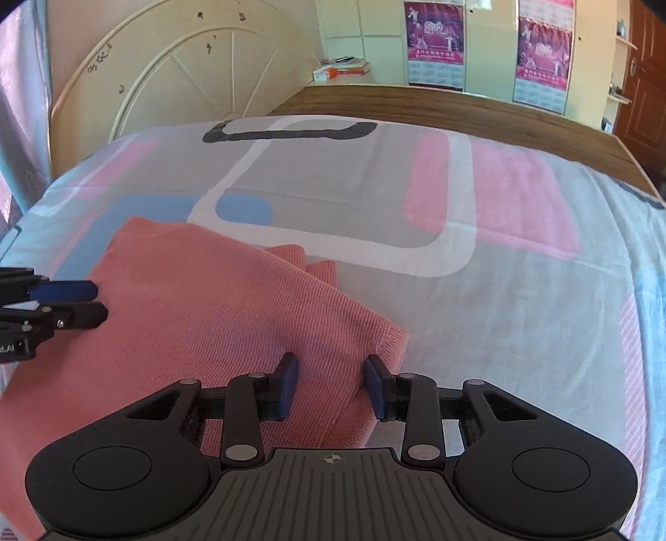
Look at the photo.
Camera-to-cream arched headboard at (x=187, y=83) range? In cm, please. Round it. 86 cm
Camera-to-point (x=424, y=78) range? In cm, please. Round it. 166 cm
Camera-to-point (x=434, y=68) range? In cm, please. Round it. 158 cm
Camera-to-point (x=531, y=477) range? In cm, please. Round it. 4 cm
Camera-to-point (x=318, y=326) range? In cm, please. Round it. 13 cm
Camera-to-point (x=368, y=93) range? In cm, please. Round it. 141 cm
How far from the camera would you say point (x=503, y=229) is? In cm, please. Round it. 19 cm
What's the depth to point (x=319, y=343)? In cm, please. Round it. 12 cm
